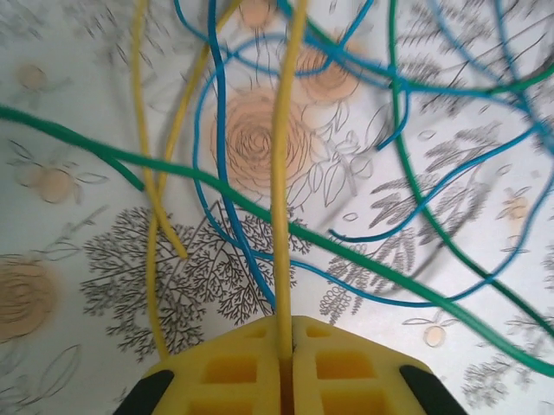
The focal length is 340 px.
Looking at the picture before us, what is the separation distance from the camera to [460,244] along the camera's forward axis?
0.449ft

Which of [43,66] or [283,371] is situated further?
[43,66]

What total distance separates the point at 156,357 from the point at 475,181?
14.4 centimetres

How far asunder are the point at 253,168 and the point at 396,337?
0.09 metres

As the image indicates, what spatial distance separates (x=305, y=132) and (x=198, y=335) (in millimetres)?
88

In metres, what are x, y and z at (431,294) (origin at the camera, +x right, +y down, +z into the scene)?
(0.060, 0.034, 0.133)

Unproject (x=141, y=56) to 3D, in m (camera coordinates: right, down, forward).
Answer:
(-0.054, -0.059, 0.130)

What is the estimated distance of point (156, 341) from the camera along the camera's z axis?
12.2 centimetres

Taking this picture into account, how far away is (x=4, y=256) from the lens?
12.0 centimetres

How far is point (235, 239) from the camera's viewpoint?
128 mm

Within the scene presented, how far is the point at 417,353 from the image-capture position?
0.431 feet

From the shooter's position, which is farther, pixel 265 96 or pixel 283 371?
pixel 265 96

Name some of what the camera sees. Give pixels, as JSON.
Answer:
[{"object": "green cable", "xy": [347, 254]}, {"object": "yellow cable", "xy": [278, 173]}]

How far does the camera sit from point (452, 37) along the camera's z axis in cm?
14.4

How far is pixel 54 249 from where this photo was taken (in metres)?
0.12

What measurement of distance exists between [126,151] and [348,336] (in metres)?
0.10

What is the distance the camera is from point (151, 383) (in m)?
0.06

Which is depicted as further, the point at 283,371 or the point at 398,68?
the point at 398,68
